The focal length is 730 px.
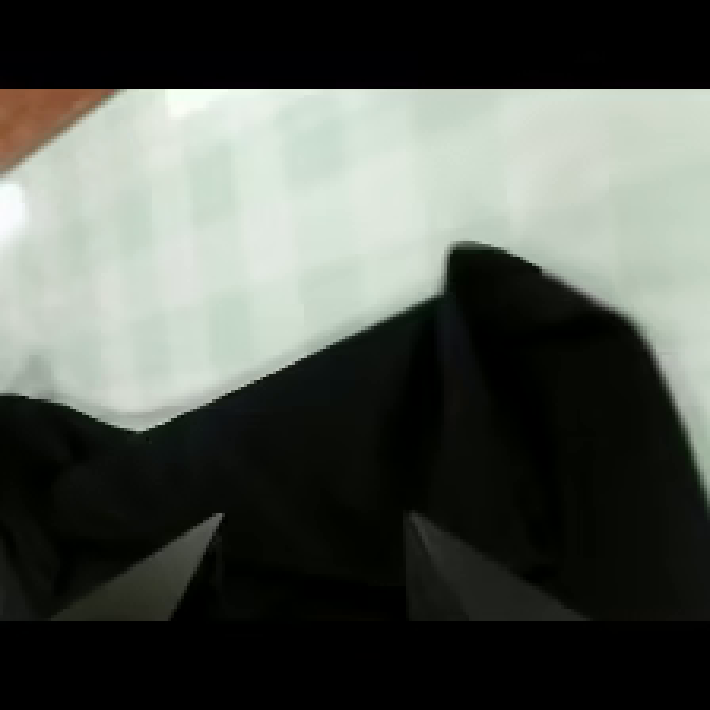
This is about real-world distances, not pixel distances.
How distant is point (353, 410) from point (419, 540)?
15.0cm

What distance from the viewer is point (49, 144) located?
0.528 meters

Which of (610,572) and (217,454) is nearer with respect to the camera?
(610,572)

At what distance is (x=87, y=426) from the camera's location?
1.598ft

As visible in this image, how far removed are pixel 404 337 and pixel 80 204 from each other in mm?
295

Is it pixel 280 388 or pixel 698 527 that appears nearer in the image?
pixel 698 527

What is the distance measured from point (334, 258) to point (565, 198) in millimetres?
115

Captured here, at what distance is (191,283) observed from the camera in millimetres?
425

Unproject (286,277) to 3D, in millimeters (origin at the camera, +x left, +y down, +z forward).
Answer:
(11, -60, 371)

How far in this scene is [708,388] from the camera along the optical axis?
24.1cm

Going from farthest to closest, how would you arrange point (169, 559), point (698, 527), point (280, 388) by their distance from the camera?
point (280, 388), point (698, 527), point (169, 559)

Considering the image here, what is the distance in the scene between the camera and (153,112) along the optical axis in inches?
17.14

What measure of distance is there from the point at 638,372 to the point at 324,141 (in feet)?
0.593

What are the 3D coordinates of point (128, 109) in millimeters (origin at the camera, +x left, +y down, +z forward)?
(112, -178, 454)

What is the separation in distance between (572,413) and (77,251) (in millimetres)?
374

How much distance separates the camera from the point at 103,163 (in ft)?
1.571

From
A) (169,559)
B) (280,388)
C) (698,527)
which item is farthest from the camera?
(280,388)

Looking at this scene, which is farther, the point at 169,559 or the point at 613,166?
the point at 613,166

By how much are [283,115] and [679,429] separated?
0.770ft

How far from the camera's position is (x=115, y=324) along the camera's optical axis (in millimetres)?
490

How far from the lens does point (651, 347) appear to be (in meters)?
0.251

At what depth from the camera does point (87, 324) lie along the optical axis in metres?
0.516

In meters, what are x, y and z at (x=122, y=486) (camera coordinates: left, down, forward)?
(0.107, 0.053, 0.417)
